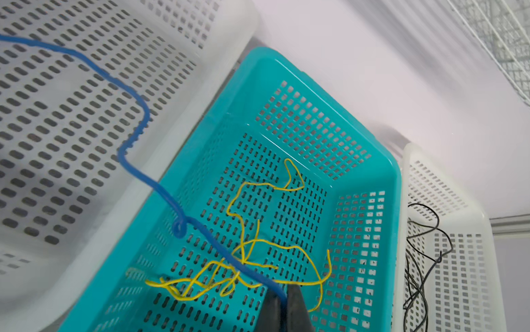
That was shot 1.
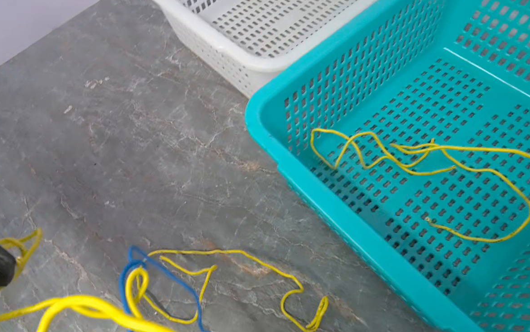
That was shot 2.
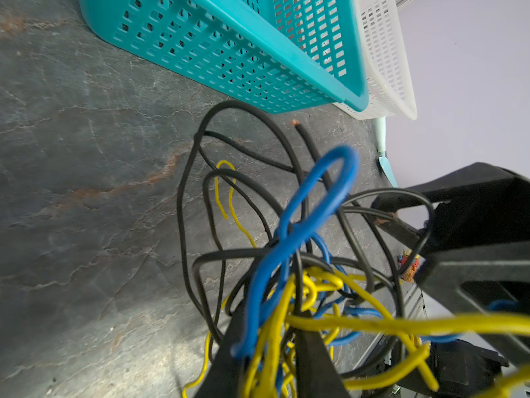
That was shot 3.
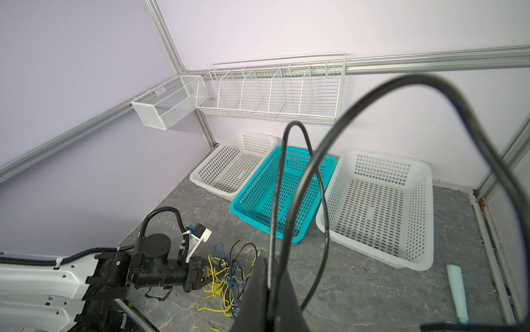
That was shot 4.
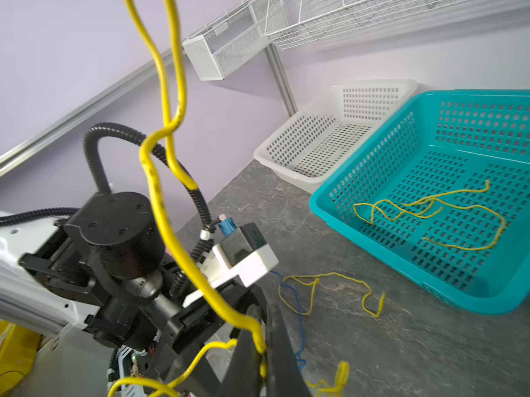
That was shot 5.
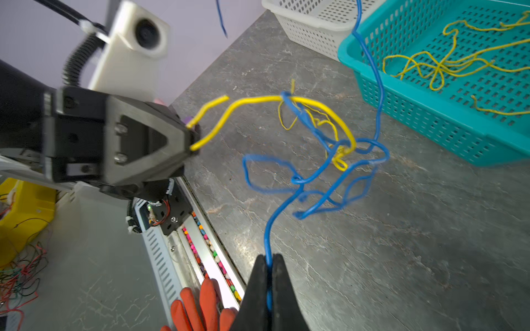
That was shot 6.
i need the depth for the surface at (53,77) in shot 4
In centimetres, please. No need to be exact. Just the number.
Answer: 57
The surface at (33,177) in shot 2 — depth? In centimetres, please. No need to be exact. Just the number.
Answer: 34
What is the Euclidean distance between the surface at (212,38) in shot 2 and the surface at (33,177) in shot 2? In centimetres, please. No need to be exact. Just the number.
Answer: 27
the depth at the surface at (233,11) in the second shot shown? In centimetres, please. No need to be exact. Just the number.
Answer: 49
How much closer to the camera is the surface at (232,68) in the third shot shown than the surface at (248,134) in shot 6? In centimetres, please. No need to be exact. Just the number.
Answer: 23
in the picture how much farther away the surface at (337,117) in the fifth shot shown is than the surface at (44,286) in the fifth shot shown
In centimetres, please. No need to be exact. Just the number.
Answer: 47
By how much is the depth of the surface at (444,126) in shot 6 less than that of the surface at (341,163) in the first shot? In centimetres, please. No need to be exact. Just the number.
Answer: 12
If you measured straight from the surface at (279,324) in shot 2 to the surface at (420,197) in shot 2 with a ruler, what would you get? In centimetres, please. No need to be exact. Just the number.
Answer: 19
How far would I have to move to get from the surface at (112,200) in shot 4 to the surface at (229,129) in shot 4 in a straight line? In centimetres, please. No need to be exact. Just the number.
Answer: 58
